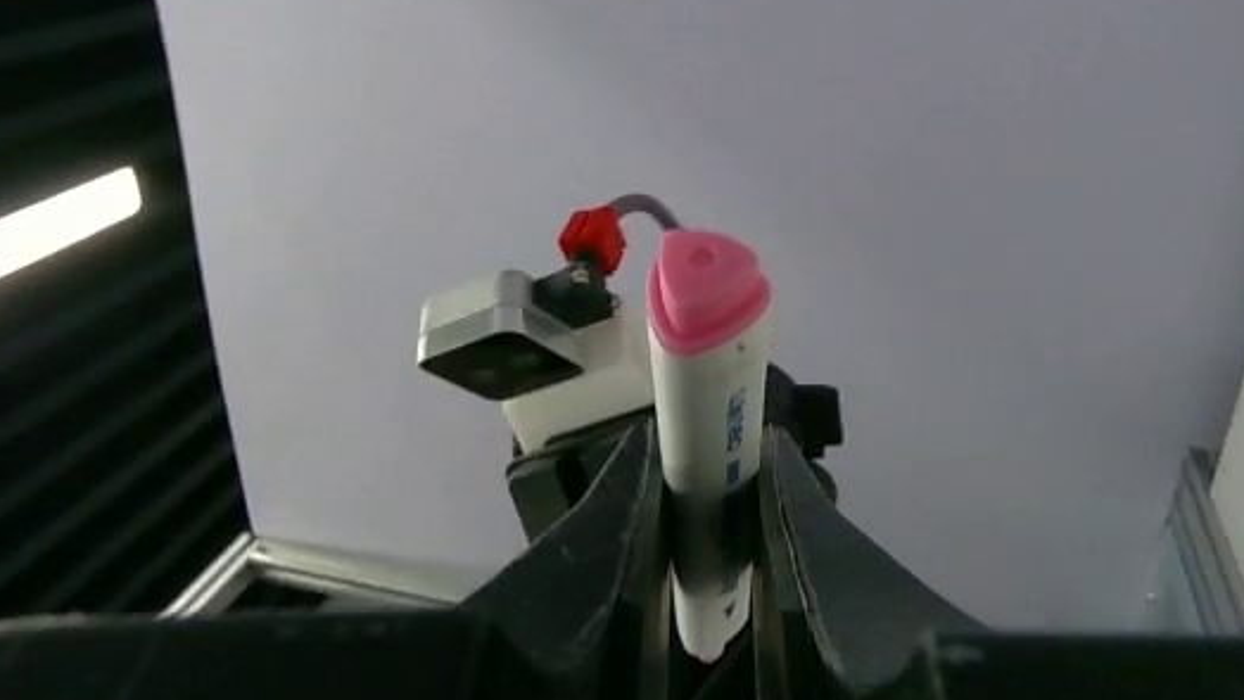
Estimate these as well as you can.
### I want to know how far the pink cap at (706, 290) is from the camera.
Approximately 4.0in.

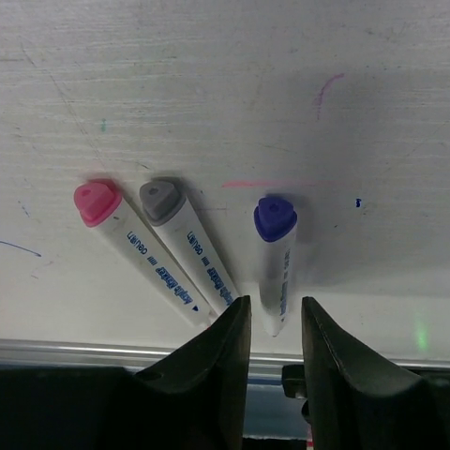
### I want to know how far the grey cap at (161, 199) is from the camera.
Approximately 4.0in.

